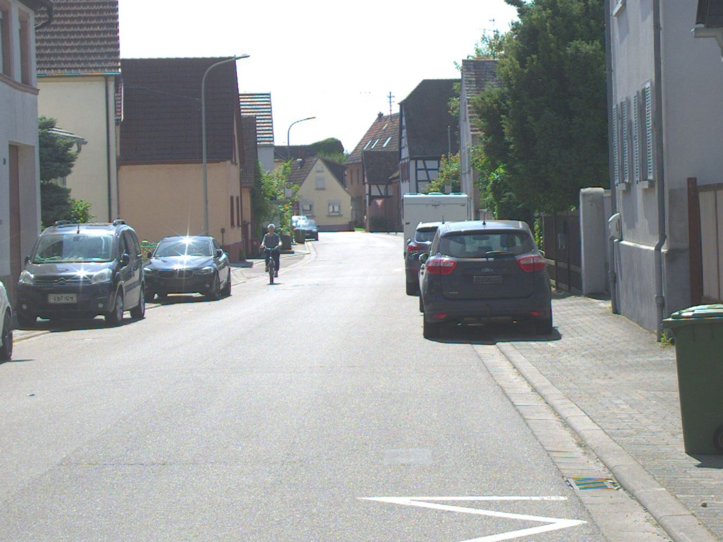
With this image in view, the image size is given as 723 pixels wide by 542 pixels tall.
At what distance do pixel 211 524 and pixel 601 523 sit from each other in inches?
79.9

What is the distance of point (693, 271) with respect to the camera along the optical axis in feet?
70.8

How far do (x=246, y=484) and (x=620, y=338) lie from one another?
42.7 feet

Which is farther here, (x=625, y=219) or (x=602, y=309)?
(x=602, y=309)

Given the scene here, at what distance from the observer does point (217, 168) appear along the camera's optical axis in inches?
3097

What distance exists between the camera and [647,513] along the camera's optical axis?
9938mm

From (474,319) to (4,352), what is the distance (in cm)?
666

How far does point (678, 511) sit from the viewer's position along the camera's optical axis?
383 inches

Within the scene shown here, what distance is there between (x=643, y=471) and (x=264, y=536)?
3.02 meters

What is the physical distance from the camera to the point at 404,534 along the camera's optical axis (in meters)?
9.20

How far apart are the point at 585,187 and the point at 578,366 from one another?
18365 millimetres

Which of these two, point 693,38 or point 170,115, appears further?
point 170,115

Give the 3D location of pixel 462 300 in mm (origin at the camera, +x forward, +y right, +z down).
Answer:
(24973, 1372, 395)

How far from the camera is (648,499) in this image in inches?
408

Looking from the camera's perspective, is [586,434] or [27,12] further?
[27,12]

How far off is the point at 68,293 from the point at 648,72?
36.3 feet

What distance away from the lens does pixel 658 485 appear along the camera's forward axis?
10710 mm

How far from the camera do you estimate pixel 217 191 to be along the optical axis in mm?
78698

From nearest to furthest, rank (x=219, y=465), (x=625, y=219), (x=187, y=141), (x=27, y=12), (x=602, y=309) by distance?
1. (x=219, y=465)
2. (x=625, y=219)
3. (x=602, y=309)
4. (x=27, y=12)
5. (x=187, y=141)

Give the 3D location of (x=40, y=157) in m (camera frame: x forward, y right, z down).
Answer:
(38.90, -6.78, -2.37)

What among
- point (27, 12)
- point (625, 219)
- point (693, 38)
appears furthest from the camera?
point (27, 12)

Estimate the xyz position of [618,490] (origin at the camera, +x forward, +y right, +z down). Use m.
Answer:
(10.85, 1.51, 1.28)

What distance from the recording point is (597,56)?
37268 millimetres
